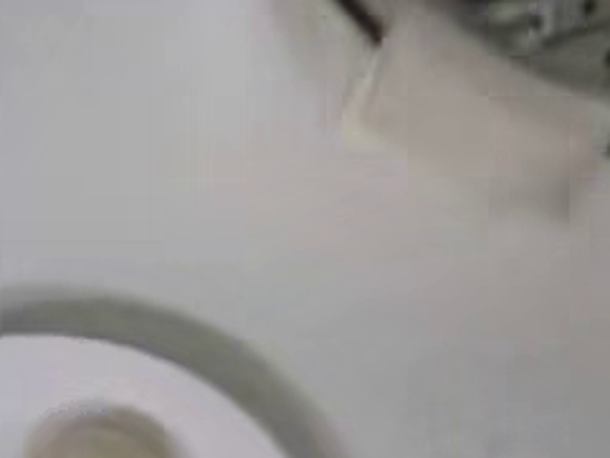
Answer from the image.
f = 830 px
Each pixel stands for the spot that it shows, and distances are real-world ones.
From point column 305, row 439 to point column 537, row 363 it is 0.143 m.
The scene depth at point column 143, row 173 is 0.469 m.
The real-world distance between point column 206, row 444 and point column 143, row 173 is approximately 0.149 m.
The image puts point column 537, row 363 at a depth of 0.471 m.
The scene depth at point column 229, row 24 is 0.480 m.
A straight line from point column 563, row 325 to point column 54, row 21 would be 0.328 m long.
